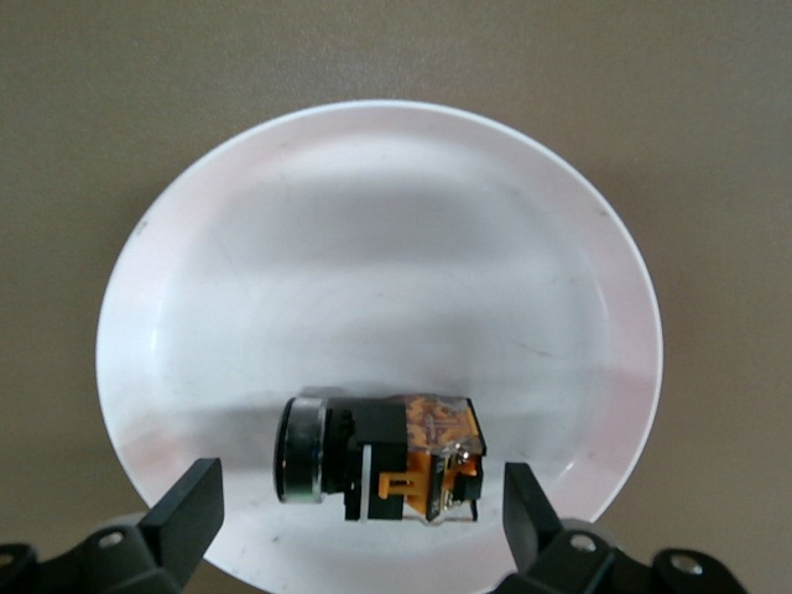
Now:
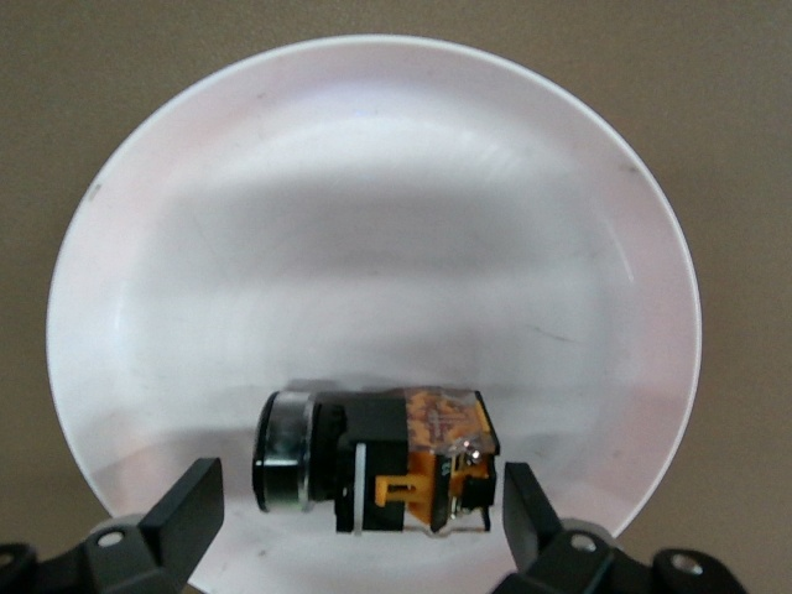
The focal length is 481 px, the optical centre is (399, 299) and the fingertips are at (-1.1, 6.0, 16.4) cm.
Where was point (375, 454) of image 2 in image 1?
[379, 454]
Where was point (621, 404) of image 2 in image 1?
[595, 406]
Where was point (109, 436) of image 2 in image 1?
[143, 434]
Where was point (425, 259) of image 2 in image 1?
[423, 282]
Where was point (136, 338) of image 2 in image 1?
[169, 351]
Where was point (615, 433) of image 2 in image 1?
[590, 432]
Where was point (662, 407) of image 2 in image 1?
[630, 409]
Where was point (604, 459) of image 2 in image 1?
[580, 457]
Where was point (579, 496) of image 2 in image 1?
[559, 488]
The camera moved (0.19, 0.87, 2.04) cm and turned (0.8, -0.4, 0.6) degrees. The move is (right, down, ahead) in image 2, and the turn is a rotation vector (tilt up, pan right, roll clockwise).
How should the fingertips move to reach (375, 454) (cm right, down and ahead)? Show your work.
Same point in image 1: (379, 454)
Lens distortion: small
With the camera's turn undone = (379, 454) rotated by (-0.8, 0.4, -0.6) degrees = (384, 462)
Shift in x = 384 - 375 = 9 px, too small to triangulate
Depth by eye ≈ 12.6 cm
Right of the camera = (x - centre x) · depth / focal length = (375 - 399) · 12.6 / 481 = -0.6 cm
Down from the camera = (y - centre y) · depth / focal length = (454 - 299) · 12.6 / 481 = 4.1 cm
Offset = (right, down, depth) - fingertips = (-0.6, 4.1, 12.6) - (-1.1, 6.0, 16.4) = (0.5, -1.9, -3.8) cm
Between the fingers? no
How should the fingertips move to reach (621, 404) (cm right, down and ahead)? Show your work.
Same point in image 1: (595, 406)
Lens distortion: small
With the camera's turn undone = (595, 406) rotated by (-0.8, 0.4, -0.6) degrees = (601, 411)
Shift in x = 601 - 621 = -20 px
Pixels from centre = 601 - 399 = 202 px
Depth = (focal length · move right - pixels from centre · move ahead) / shift = (481 · 0.19 - 202 · 2.04) / (-20) = (91.39 - 412.08) / (-20) = -320.69 / (-20) = 16.0 cm
Right of the camera = (x - centre x) · depth / focal length = (621 - 399) · 16.0 / 481 = 7.4 cm
Down from the camera = (y - centre y) · depth / focal length = (404 - 299) · 16.0 / 481 = 3.5 cm
Offset = (right, down, depth) - fingertips = (7.4, 3.5, 16.0) - (-1.1, 6.0, 16.4) = (8.5, -2.5, -0.4) cm
Between the fingers? no
